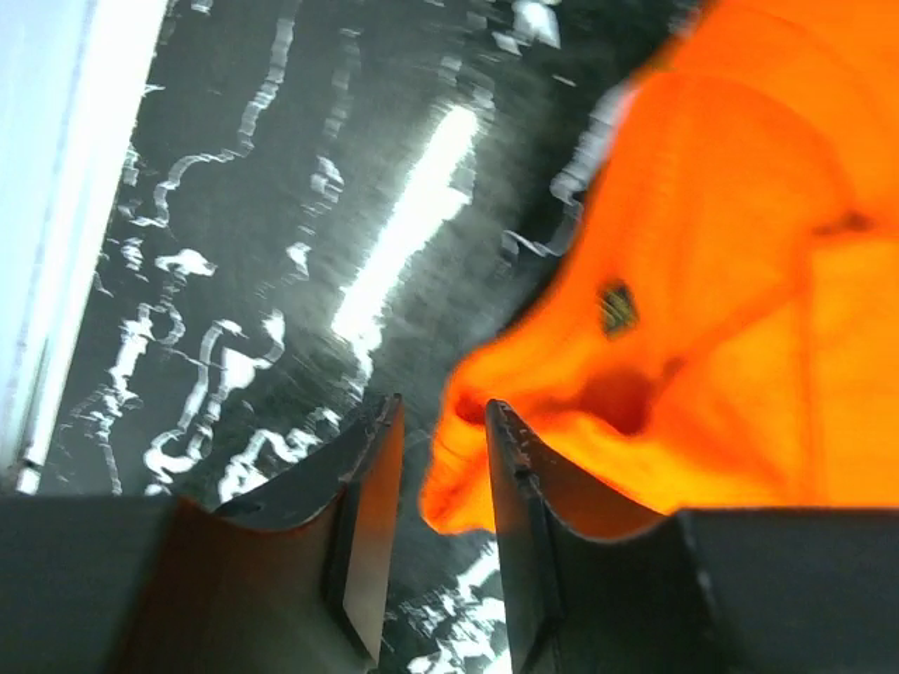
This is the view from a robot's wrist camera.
Say whether the arm needs to shift left or right to align with the orange cloth at pixel (745, 207). Format: JSON
=> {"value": "right"}
How far ahead of the fingertips is the orange cloth at pixel (745, 207), measured along the gripper's pointing direction, in cm? Format: JSON
=> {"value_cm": 5.8}
